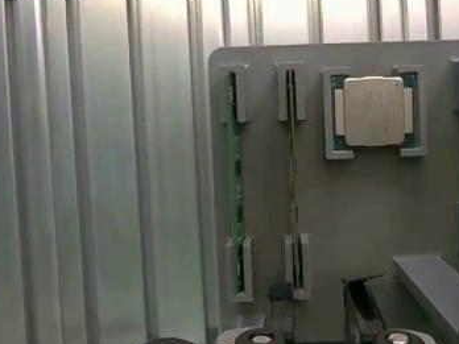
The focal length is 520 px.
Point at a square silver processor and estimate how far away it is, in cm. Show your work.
Location: (372, 114)
Edge pixels: (335, 112), (410, 112)
Size in pixels = 410 - 335 = 75 px
Actual size ≈ 4.8 cm
Distance = focal length * actual size / size in pixels = 520 * 4.8 / 75 = 33.3 cm
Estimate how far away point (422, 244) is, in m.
0.344
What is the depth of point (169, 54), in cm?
34.4
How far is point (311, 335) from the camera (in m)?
0.340
